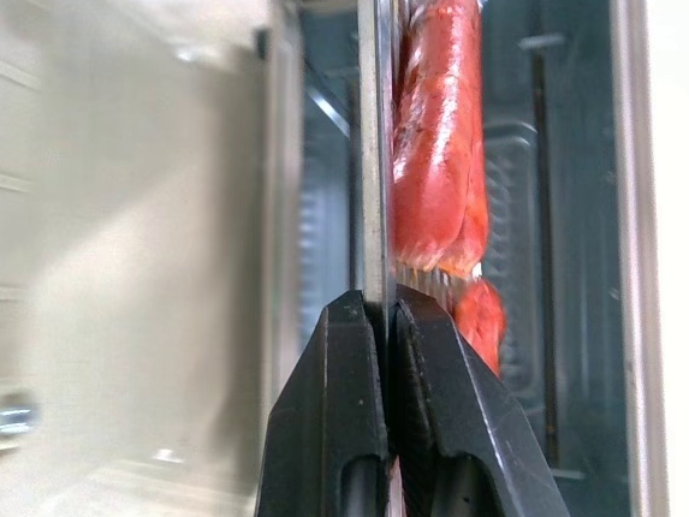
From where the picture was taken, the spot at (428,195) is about 9.3 cm away.
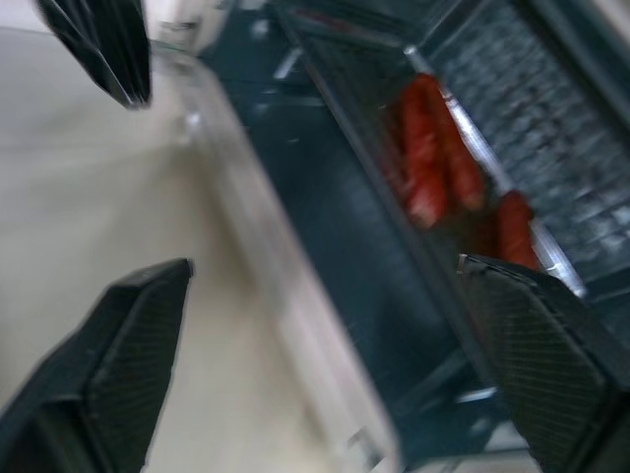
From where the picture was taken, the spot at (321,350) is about 18.0 cm away.
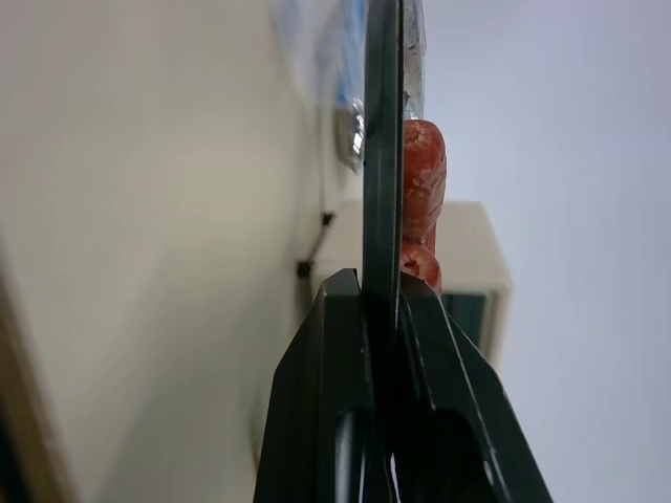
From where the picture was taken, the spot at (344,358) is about 6.0 cm away.
